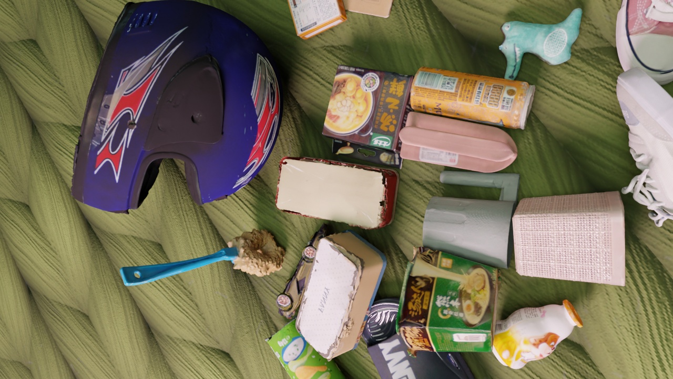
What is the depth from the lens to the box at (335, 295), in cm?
67.3
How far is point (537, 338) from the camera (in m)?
0.567
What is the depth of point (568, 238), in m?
0.518
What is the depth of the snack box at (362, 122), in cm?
68.1
